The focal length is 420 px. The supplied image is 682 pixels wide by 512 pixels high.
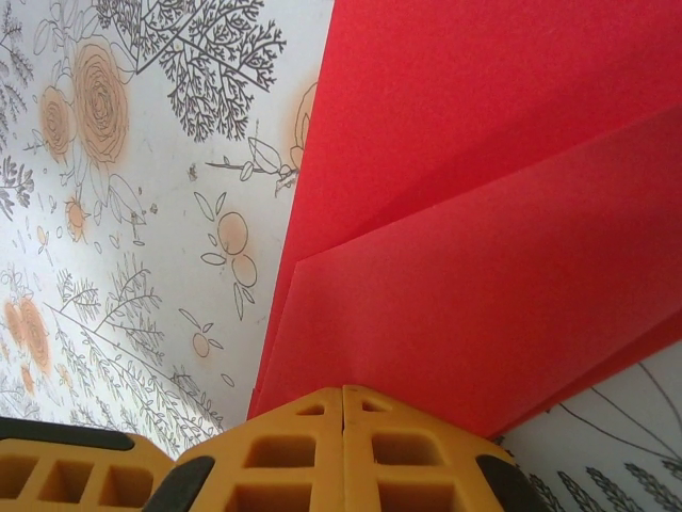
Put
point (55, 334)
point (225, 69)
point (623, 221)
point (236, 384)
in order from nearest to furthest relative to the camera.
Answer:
point (623, 221), point (225, 69), point (236, 384), point (55, 334)

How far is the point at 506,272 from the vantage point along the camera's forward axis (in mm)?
63

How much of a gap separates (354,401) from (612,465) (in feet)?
0.142

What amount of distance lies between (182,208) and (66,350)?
0.147m

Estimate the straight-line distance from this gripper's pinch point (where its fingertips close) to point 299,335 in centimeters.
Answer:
1.9

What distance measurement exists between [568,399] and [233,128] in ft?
0.291

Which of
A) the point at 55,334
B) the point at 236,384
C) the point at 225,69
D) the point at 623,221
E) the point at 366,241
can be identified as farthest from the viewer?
the point at 55,334

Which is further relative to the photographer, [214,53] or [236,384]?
[236,384]

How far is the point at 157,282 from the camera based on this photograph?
0.140 metres

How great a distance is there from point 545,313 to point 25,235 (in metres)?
0.255

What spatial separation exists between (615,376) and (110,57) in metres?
0.155

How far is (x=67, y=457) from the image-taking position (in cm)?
9.2

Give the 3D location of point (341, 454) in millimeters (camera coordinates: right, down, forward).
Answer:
(0, 31, 65)

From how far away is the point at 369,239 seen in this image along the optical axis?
0.078m

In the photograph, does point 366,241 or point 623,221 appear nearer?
point 623,221

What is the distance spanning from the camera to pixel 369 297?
0.262ft

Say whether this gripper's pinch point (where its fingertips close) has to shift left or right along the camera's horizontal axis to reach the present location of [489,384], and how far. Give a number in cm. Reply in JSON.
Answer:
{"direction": "right", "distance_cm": 2.4}

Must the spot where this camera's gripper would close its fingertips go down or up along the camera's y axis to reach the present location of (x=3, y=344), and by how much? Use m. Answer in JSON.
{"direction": "down", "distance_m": 0.030}

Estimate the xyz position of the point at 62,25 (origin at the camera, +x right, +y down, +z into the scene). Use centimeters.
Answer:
(-9.9, -8.1, 14.7)

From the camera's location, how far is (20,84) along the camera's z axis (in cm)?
18.3

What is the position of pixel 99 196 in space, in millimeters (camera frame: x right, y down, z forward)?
(-90, -22, 155)

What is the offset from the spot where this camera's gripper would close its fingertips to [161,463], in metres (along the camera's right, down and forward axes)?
(-0.044, 0.016, 0.006)

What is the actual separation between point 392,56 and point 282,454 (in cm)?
7.1

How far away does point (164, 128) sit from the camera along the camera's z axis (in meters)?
0.120

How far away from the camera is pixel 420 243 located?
7.1 centimetres

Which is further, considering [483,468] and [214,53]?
[214,53]

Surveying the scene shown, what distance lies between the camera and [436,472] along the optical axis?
0.198ft
